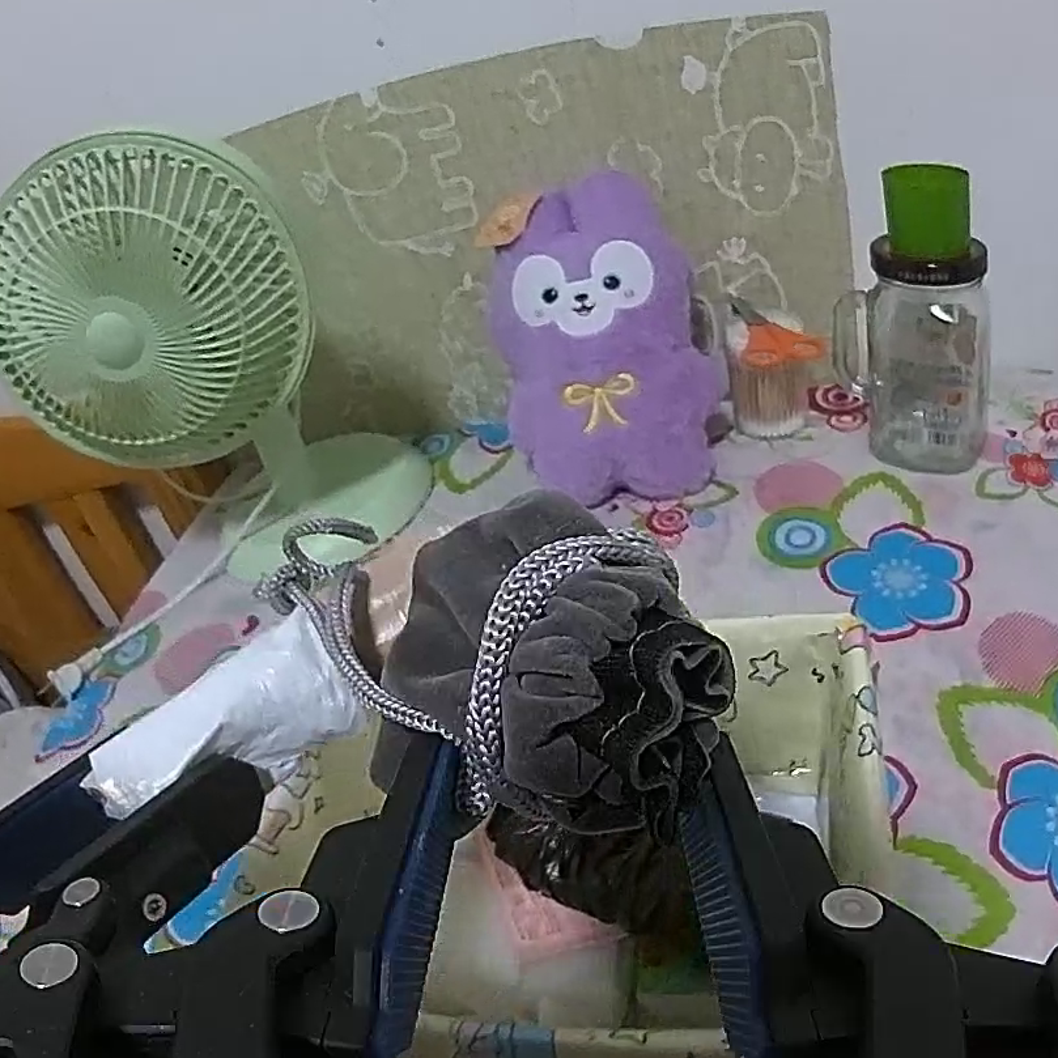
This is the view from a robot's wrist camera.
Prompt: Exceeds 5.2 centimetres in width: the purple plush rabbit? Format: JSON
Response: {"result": true}

